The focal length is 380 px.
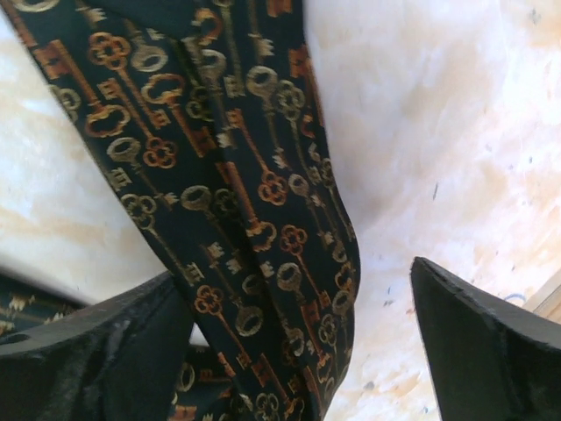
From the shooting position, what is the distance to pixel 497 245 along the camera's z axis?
0.20 meters

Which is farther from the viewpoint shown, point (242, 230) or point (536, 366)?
point (242, 230)

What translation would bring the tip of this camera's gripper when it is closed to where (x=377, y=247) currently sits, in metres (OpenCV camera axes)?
(0.035, -0.004, 0.026)

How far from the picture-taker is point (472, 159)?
0.17 meters

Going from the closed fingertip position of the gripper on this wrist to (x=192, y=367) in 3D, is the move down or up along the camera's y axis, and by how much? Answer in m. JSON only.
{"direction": "down", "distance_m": 0.045}

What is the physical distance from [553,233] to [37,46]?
25.1 centimetres

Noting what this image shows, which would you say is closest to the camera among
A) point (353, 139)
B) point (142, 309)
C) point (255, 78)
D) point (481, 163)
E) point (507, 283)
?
point (142, 309)

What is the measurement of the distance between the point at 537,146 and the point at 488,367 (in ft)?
0.47

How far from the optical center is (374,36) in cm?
13.6

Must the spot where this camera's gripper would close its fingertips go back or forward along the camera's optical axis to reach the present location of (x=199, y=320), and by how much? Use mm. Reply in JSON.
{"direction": "back", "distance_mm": 19}

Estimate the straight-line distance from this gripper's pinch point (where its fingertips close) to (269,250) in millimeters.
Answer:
28

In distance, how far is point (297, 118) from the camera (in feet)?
0.43

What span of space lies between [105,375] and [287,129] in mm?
88

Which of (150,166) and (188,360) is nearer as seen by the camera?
(150,166)

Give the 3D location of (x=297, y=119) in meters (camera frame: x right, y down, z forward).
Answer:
(0.006, -0.032, 0.132)

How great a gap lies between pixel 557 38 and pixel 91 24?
0.595ft

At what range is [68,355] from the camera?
71 mm

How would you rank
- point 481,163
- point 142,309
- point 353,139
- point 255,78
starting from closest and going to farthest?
point 142,309 → point 255,78 → point 353,139 → point 481,163

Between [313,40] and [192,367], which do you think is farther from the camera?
[192,367]

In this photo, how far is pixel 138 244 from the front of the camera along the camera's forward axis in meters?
0.14

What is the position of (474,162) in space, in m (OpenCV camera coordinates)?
(0.091, -0.022, 0.170)

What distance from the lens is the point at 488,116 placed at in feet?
0.53

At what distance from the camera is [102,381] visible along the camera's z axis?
0.269 ft

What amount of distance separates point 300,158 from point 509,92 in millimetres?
105

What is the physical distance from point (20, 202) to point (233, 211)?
68mm

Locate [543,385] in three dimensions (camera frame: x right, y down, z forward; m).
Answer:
(0.046, 0.030, 0.061)

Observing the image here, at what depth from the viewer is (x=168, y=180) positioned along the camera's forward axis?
123 millimetres
